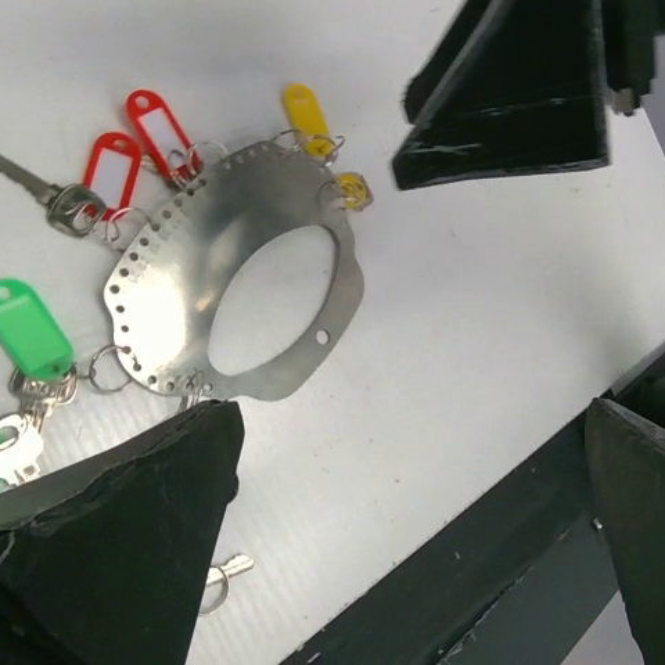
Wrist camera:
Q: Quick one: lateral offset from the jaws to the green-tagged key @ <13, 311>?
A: Should be 17.5 cm to the left.
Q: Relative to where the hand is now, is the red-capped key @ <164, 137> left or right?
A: Pretty sure it's left.
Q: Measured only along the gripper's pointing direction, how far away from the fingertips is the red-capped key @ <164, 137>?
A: Around 21.0 cm forward.
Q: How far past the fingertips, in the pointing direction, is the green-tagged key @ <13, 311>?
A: About 9.4 cm, forward only.
